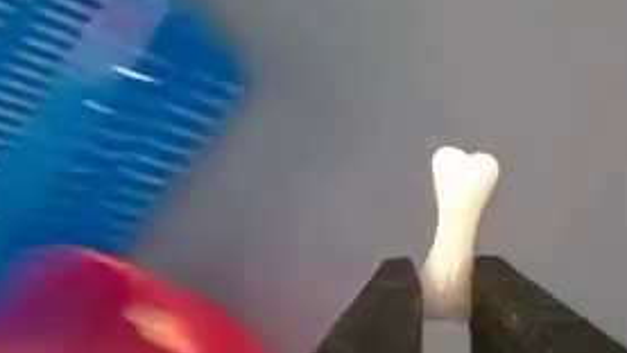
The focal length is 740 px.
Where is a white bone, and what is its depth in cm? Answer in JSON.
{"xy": [460, 218], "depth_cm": 10.4}
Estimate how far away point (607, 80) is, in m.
0.182
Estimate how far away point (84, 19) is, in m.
0.292
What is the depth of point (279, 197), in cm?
23.2
